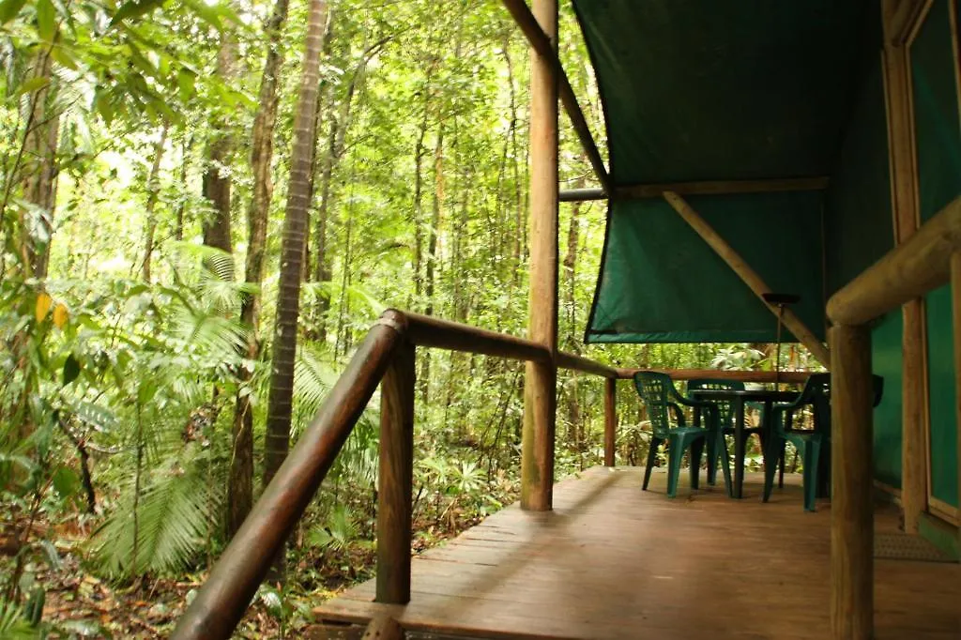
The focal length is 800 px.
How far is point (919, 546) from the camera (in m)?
3.379
